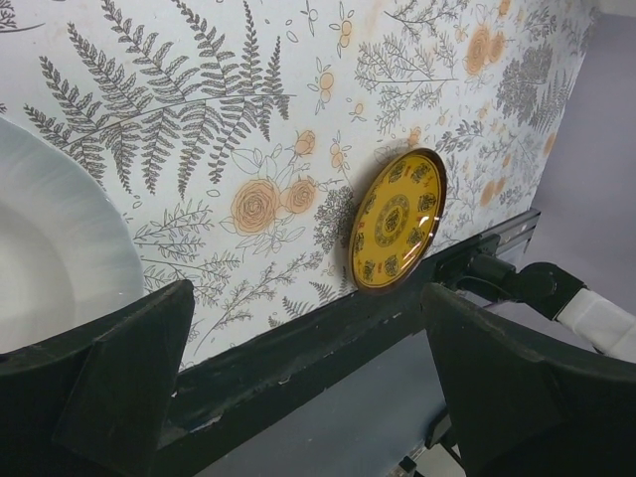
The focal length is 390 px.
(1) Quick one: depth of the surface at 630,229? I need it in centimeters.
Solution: 66.6 centimeters
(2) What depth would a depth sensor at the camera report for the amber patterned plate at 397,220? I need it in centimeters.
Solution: 39.5 centimeters
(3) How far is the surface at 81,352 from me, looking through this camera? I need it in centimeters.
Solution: 7.9 centimeters
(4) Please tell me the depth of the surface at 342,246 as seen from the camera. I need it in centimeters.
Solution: 35.3 centimeters
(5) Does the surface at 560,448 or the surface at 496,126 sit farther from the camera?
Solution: the surface at 496,126
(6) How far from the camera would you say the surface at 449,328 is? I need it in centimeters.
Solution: 11.8 centimeters
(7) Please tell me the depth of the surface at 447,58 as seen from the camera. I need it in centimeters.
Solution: 35.4 centimeters
